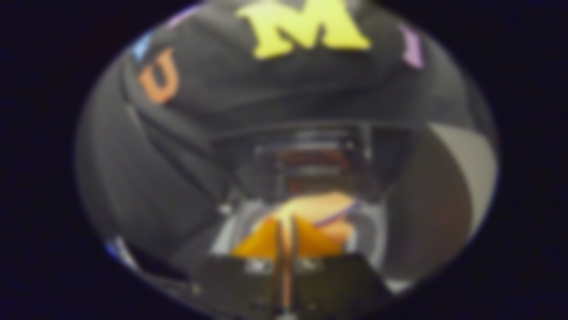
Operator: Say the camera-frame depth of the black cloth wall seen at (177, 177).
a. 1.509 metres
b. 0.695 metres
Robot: b
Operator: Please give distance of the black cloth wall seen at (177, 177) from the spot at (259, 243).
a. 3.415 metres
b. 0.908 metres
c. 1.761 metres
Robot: b
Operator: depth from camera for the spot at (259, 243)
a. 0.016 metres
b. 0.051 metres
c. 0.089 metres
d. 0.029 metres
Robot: c
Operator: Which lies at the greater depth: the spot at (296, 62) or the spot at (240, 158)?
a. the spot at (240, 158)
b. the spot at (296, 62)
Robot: b
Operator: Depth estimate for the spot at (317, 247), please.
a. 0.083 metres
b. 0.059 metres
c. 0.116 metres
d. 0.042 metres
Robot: a
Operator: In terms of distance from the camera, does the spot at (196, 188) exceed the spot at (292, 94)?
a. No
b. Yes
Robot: b
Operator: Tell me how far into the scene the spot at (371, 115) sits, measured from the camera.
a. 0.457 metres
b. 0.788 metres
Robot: a
